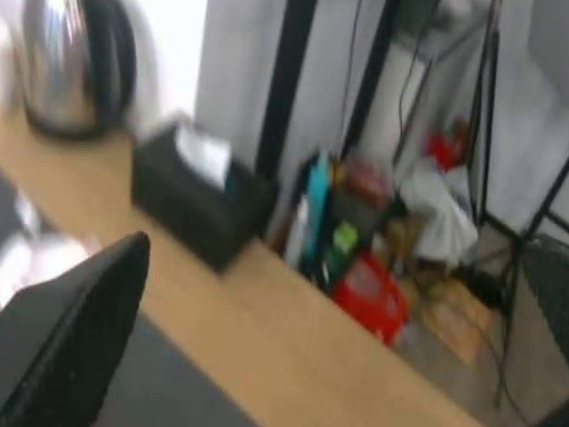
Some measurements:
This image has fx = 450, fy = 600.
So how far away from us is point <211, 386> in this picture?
61.5 cm.

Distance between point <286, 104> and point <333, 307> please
30.1 cm.

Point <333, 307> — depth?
77.9 cm.

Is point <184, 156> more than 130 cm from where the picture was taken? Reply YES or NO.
NO.

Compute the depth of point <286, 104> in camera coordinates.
85.8 cm.

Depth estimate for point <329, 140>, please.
128.6 cm.

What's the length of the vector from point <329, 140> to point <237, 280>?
62.1 cm.

